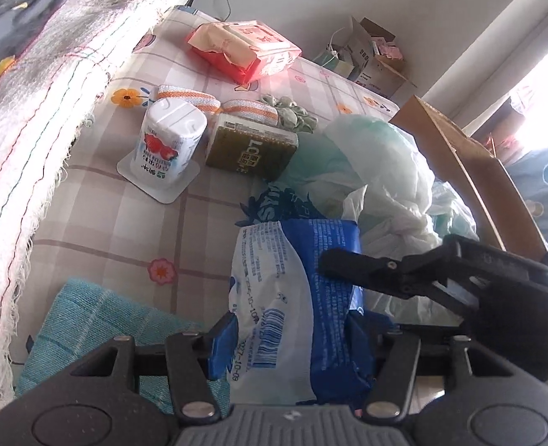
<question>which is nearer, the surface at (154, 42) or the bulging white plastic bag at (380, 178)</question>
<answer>From the camera's viewpoint, the closer of the surface at (154, 42) and the bulging white plastic bag at (380, 178) is the bulging white plastic bag at (380, 178).</answer>
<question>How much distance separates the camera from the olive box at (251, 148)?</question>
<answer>From where the picture was taken, the olive box at (251, 148) is about 11.0 inches away.</answer>
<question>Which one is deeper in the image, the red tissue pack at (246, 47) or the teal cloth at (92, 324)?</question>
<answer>Ranking the teal cloth at (92, 324) and the red tissue pack at (246, 47) by depth, the farther comes out as the red tissue pack.</answer>
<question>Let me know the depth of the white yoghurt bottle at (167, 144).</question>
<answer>The distance between the lens and the white yoghurt bottle at (167, 144) is 8.7 inches.</answer>
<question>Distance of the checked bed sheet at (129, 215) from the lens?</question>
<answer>The checked bed sheet at (129, 215) sits 9.0 inches from the camera.</answer>
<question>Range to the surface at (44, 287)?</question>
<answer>The surface at (44, 287) sits 6.5 inches from the camera.</answer>
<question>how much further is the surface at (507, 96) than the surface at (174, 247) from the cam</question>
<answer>The front-to-back separation from the surface at (174, 247) back to the surface at (507, 96) is 43.4 inches.</answer>
